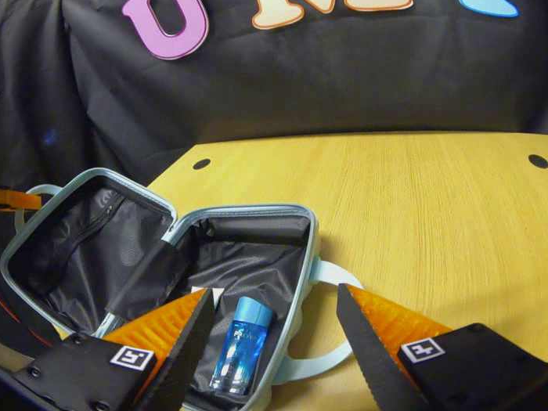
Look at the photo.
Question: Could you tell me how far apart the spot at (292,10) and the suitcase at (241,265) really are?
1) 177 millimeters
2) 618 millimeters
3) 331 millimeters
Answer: 2

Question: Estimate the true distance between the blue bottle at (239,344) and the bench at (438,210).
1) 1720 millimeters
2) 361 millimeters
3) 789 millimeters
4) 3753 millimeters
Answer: 2

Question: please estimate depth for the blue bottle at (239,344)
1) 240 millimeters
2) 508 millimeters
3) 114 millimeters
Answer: 1

